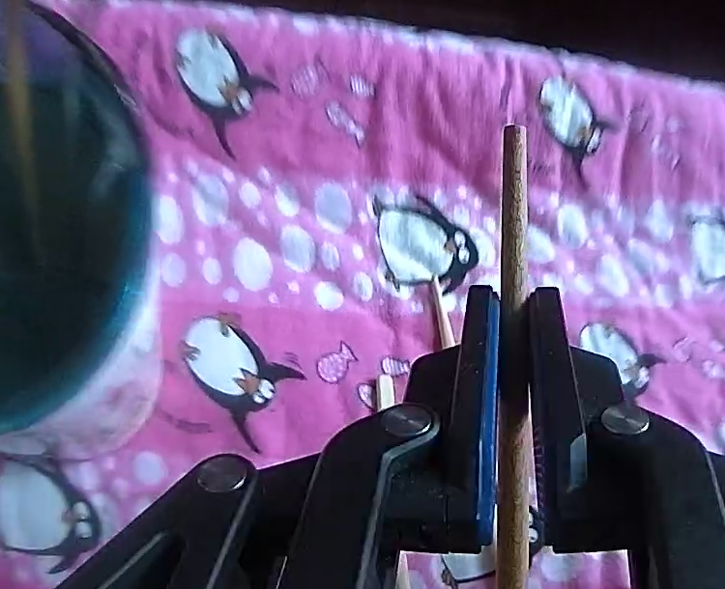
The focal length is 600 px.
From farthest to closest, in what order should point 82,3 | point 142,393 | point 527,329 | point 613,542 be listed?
point 82,3 > point 142,393 > point 527,329 > point 613,542

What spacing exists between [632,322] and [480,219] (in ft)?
0.335

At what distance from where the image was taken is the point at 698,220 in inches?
12.83

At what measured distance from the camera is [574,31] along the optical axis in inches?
39.85

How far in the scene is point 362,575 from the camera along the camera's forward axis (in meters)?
0.063

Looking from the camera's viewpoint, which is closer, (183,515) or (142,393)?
(183,515)

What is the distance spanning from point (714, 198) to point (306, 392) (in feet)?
0.898

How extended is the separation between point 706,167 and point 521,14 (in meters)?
0.788

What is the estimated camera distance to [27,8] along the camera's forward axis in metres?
0.147

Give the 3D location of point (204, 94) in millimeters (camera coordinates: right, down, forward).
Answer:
(-80, -92, 273)

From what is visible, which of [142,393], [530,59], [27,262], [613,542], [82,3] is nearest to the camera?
[613,542]

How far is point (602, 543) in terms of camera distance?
0.242 feet

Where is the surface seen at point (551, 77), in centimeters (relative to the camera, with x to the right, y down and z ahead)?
(10.2, -11.8, 29.9)

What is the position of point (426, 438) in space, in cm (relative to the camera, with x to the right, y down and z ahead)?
(0.8, 2.1, 8.3)

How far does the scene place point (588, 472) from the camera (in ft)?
0.259

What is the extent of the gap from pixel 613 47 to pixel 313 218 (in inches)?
40.41

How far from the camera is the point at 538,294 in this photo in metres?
0.116

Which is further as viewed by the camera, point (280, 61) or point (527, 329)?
point (280, 61)

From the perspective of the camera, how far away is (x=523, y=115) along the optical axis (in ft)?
0.975

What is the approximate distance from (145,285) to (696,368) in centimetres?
28.5

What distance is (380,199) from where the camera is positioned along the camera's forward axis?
299 millimetres

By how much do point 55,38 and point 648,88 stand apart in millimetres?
315

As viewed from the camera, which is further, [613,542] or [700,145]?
[700,145]
